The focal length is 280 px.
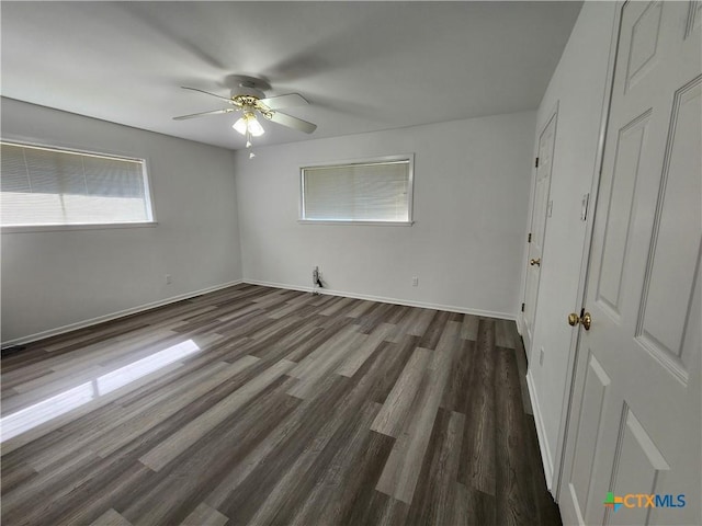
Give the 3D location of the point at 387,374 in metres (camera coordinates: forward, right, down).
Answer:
(2.34, 0.31, 0.93)

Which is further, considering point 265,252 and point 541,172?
point 265,252

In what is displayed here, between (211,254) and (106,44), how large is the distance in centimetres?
332

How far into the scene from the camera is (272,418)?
186 centimetres

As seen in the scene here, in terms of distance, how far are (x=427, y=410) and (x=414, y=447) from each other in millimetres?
343

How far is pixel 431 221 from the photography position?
3.68 meters

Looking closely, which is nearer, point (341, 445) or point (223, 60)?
point (341, 445)

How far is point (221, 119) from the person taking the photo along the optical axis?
326cm

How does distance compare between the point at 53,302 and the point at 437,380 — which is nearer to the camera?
the point at 437,380

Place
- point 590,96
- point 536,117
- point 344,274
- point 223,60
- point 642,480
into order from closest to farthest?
point 642,480 < point 590,96 < point 223,60 < point 536,117 < point 344,274

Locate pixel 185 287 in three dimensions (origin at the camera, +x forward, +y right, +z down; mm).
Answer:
(4402, -2607, 390)

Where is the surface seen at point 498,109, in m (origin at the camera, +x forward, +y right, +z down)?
(2.96, 1.57, -1.64)

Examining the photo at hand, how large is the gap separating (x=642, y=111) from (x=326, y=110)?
2.73 m

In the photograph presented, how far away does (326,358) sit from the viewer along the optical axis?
8.48 feet

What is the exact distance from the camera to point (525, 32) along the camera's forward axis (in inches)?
66.8

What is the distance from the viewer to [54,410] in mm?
1944

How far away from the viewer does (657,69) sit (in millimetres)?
705

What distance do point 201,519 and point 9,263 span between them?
131 inches

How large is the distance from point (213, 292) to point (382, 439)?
4031 mm

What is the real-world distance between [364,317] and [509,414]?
1961mm

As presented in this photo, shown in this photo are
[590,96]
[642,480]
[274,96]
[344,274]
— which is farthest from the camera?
[344,274]

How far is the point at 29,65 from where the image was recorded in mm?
2047

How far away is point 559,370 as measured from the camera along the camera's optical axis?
1.43 meters
